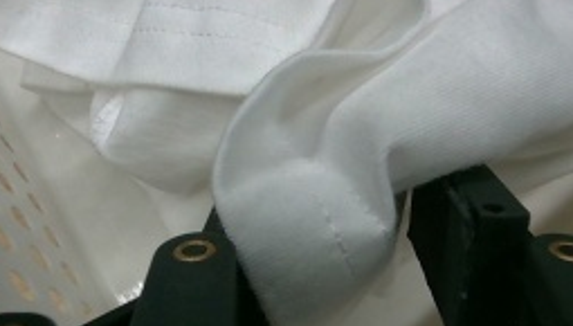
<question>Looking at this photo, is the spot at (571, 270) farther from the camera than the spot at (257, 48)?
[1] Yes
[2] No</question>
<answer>[2] No</answer>
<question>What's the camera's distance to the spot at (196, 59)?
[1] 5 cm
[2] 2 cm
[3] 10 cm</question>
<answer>[3] 10 cm</answer>
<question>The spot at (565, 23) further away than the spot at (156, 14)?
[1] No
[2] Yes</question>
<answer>[1] No</answer>
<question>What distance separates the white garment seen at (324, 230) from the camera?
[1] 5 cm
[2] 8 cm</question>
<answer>[2] 8 cm</answer>
